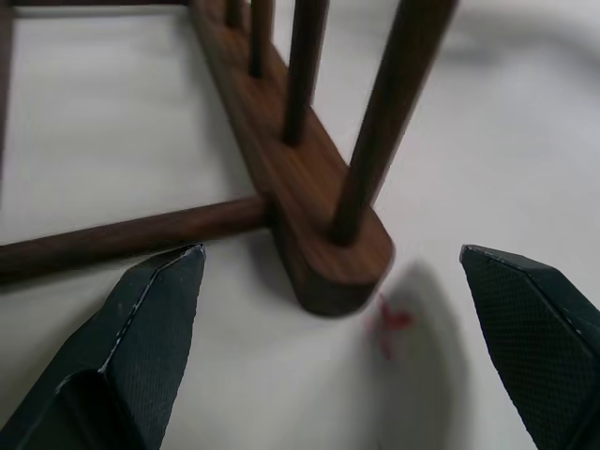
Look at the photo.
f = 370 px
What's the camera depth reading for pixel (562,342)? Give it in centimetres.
6.2
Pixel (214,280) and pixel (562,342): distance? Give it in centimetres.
8.1
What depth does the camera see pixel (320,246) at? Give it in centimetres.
9.7
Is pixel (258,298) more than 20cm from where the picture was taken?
nope
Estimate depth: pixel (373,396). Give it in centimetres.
9.3
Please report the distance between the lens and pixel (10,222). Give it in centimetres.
10.5
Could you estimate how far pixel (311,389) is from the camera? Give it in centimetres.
9.2
